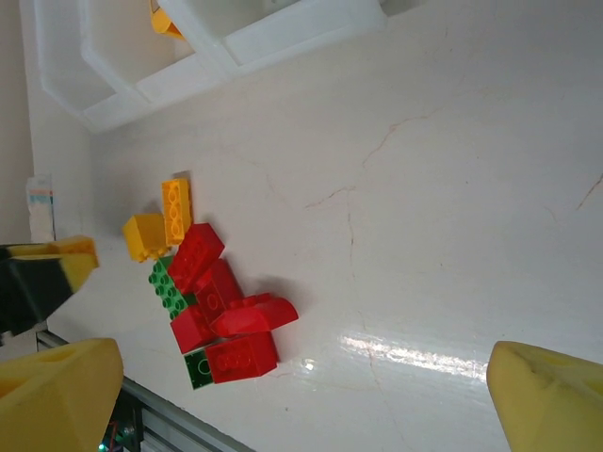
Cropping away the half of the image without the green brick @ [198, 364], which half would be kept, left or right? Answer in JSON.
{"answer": "left"}
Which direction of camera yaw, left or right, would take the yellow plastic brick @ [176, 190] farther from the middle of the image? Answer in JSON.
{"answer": "right"}
